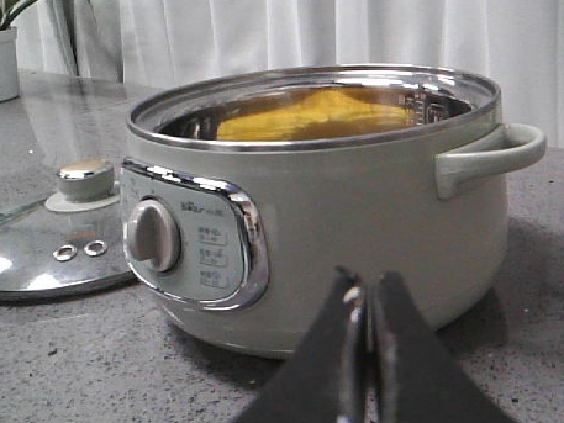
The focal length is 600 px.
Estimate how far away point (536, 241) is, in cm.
49.1
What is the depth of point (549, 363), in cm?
34.1
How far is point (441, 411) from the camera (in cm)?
6.9
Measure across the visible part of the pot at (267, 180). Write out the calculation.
Physical span ≈ 22.0 cm
Edge pixels: (124, 229), (505, 190)
Span in pixels = √((505 − 124)² + (229 − 190)²) = 383 px
